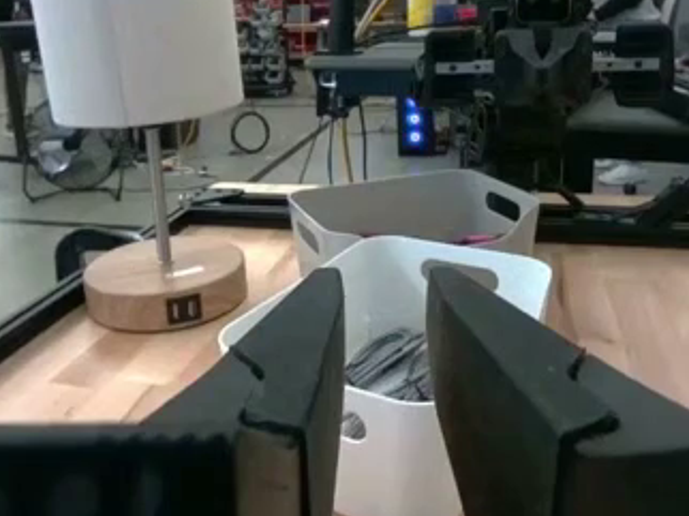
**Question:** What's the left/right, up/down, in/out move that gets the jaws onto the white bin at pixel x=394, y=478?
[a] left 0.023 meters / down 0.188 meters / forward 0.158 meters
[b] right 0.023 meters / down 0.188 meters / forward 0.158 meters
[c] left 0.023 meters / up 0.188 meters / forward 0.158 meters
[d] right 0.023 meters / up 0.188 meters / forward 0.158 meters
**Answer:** [b] right 0.023 meters / down 0.188 meters / forward 0.158 meters

